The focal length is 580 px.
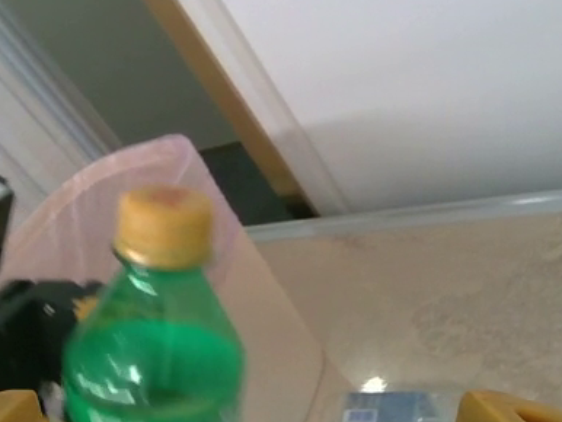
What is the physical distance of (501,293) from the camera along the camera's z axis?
61.2 centimetres

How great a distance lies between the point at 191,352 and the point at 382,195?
0.75 metres

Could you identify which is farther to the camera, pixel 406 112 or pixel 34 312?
pixel 406 112

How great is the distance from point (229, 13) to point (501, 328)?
51.0cm

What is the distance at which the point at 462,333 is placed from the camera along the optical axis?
600mm

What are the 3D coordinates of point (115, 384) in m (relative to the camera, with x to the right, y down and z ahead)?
(-0.050, 0.052, 0.170)

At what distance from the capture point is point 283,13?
28.64 inches

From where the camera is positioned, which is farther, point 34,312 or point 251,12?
point 251,12

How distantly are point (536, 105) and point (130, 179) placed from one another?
1.551 ft

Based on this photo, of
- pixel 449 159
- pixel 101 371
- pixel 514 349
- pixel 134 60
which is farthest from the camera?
pixel 134 60

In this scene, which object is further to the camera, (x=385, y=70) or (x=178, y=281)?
(x=385, y=70)

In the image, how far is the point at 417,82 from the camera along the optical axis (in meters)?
0.72

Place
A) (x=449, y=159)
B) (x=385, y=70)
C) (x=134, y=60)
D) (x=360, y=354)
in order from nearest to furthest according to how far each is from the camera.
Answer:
(x=360, y=354), (x=385, y=70), (x=449, y=159), (x=134, y=60)

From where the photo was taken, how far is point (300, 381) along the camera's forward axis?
607 millimetres

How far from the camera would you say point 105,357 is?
17.1cm

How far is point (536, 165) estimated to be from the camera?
73.5cm

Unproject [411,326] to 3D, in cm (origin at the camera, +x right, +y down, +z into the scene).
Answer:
(14.2, 12.7, 64.0)

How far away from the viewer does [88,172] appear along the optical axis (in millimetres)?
650

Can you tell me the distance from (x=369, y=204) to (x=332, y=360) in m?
0.33

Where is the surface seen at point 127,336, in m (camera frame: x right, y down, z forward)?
(-0.047, 0.038, 0.171)

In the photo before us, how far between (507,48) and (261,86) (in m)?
0.33

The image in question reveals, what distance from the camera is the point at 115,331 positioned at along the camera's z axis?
17.2 cm

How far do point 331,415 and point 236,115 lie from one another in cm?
48.0
